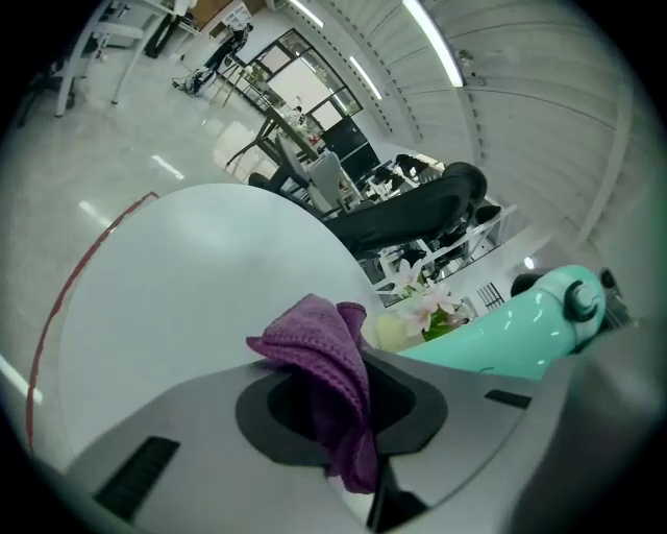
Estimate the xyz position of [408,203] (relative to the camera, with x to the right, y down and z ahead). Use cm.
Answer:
(18.6, -16.7, 37.1)

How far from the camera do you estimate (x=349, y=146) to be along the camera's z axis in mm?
1722

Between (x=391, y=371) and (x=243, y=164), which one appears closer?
(x=391, y=371)

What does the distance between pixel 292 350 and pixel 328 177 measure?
1302mm

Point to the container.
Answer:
(510, 328)

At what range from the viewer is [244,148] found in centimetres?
111.7

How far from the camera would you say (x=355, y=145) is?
5.615 feet

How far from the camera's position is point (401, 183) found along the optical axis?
1969mm

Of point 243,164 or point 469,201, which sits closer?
point 469,201

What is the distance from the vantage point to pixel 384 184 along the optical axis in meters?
2.153

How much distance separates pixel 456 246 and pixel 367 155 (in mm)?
1587

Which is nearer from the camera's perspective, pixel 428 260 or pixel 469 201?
pixel 469 201

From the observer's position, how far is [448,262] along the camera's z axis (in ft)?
4.059

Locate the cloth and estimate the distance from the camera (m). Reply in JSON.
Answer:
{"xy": [323, 365], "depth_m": 0.072}

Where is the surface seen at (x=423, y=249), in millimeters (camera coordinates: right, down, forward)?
(792, -171, 1316)

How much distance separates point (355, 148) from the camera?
1744mm

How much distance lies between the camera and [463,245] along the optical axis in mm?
1190

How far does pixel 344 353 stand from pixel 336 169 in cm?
128.3

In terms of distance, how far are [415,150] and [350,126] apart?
282.9cm
